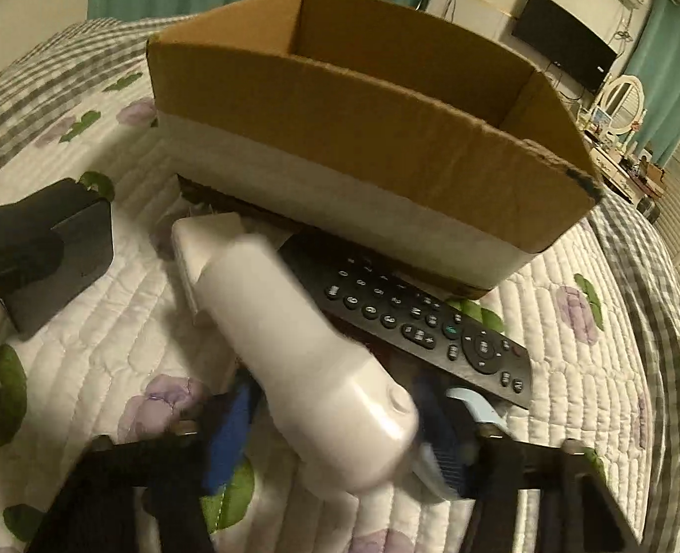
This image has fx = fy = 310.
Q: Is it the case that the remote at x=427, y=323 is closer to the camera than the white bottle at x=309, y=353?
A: no
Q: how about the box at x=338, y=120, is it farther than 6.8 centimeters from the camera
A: yes
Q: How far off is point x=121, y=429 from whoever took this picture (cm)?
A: That's 9 centimeters.
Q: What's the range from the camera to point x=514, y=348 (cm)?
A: The camera is 15 centimeters from point x=514, y=348.
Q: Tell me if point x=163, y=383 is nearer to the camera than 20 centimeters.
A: yes
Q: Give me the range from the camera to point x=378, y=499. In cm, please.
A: About 11 centimeters.
